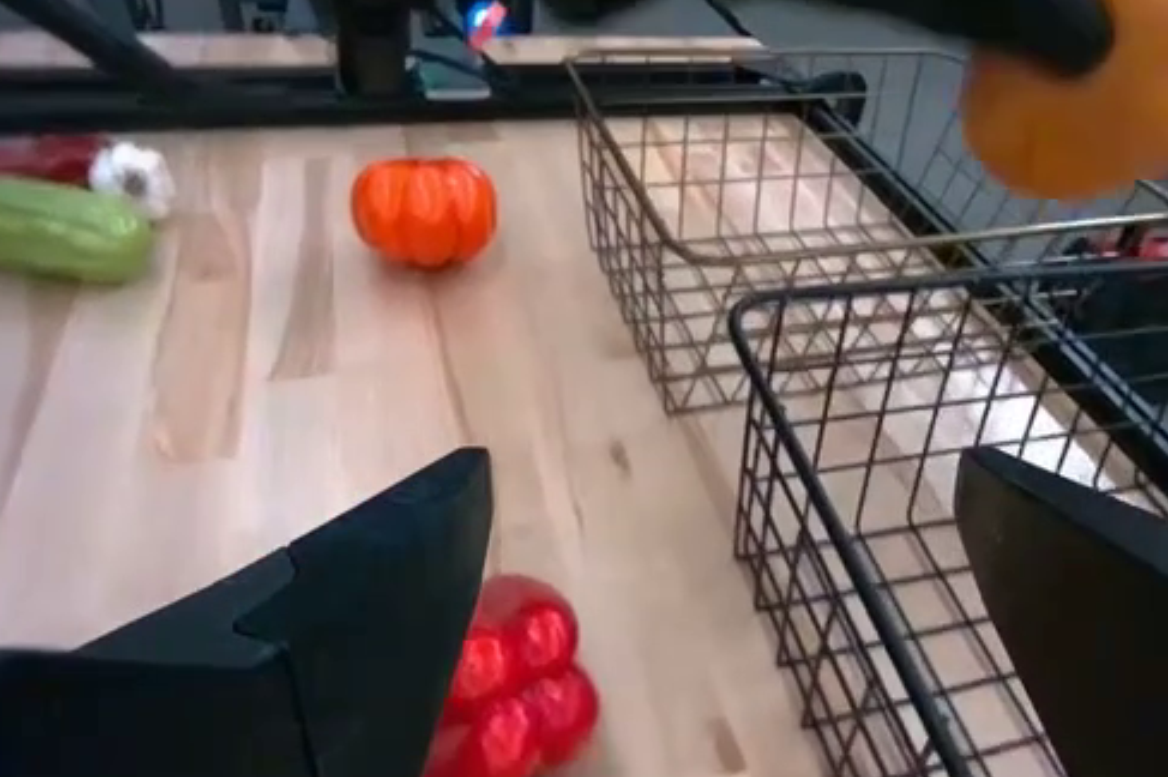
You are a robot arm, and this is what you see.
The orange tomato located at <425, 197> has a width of 0.08 metres.
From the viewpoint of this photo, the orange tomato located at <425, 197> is 0.44 metres away.
